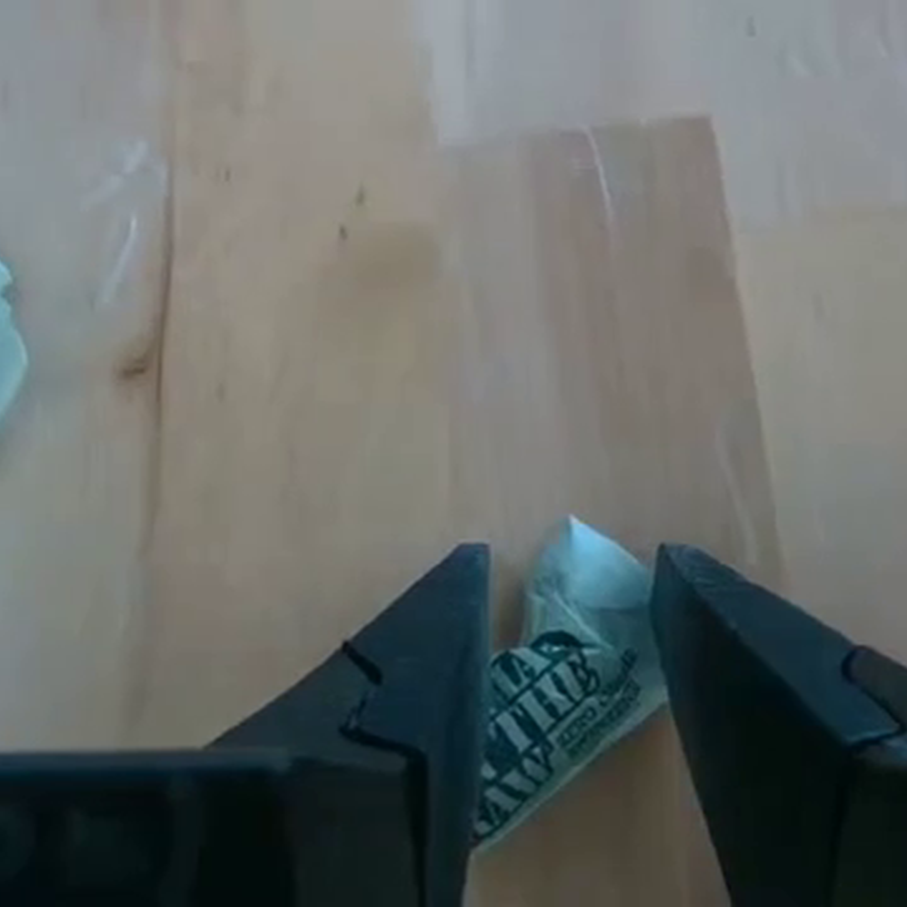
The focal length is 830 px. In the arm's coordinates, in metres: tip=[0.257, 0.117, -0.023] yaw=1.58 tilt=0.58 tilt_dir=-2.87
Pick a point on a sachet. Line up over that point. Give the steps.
Sachet: pixel (578, 555)
Spot straight below the gripper: (593, 588)
Gap right in the picture ≈ -0.001 m
Gap up in the picture ≈ 0.003 m
Picture right, in the arm's axes = (cos(yaw), sin(yaw)) = (cos(1.58), sin(1.58)) = (-0.009, 1.000)
Picture up, in the arm's axes = (-sin(yaw), cos(yaw)) = (-1.000, -0.009)
Move = gap right * picture right + gap up * picture up = -0.001 * (-0.009, 1.000) + 0.003 * (-1.000, -0.009) = (-0.003, -0.001) m
New position = tip + move = (0.257, 0.117) + (-0.003, -0.001) = (0.254, 0.116) m
Distance to move = sqrt((-0.003)^2 + (-0.001)^2) = 0.003 m
Already lined up (within 0.02 m)? 0.003 < 0.02, so yes
